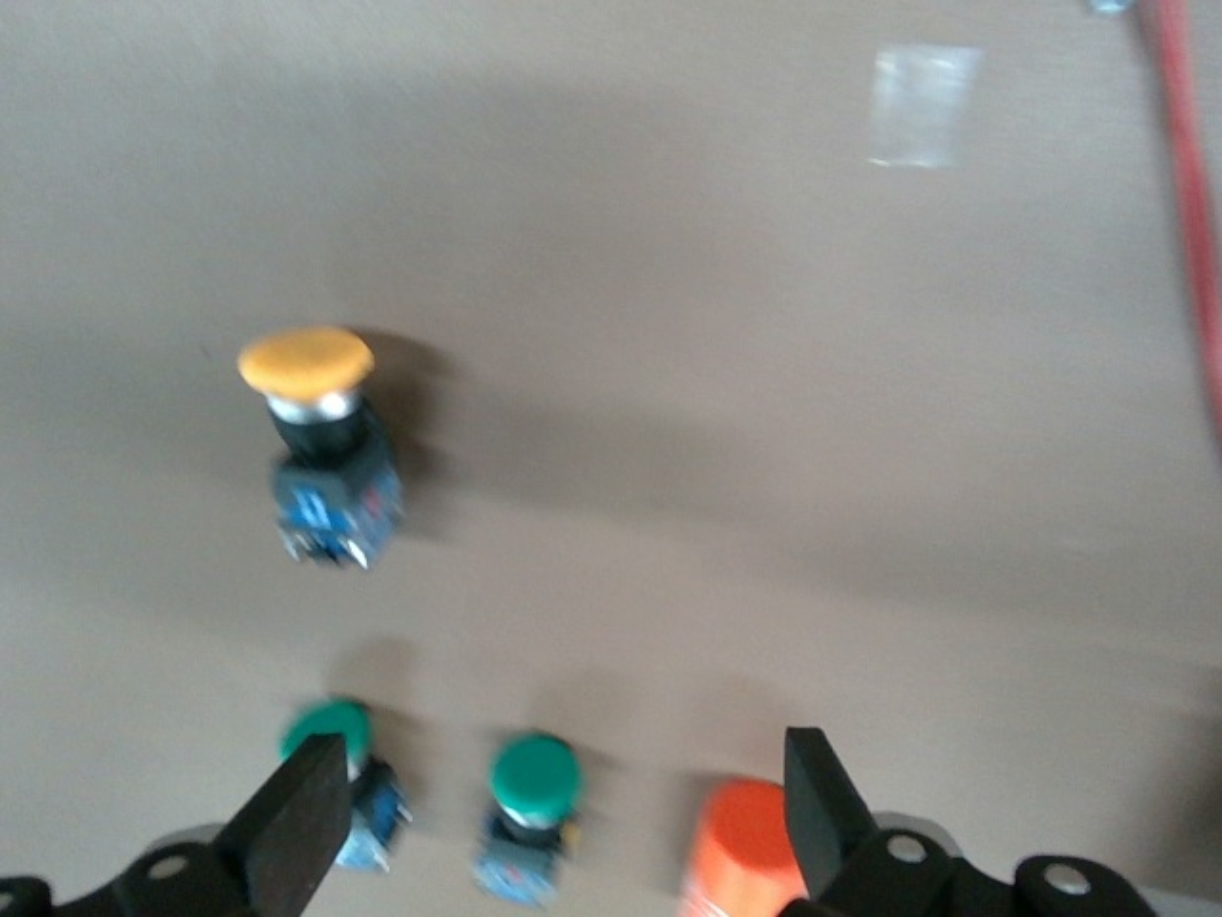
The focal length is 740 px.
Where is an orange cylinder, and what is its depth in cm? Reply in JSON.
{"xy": [745, 874], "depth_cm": 28.4}
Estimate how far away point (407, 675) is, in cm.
32.6
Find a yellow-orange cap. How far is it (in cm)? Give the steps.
Position in the image: (302, 363)
Edge pixels: (247, 383), (365, 344)
Apparent size = sqrt((365 - 247)^2 + (383 - 344)^2) = 124 px
Physical size ≈ 3.8 cm
Depth = focal length * physical size / apparent size = 740 * 3.8 / 124 = 22.7 cm
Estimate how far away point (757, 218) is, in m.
0.22
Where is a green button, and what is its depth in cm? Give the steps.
Position in the image: (537, 772)
Edge pixels: (536, 734), (536, 826)
Apparent size = 826 - 734 = 92 px
Physical size ≈ 3.7 cm
Depth = focal length * physical size / apparent size = 740 * 3.7 / 92 = 29.8 cm
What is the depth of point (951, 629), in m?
0.27
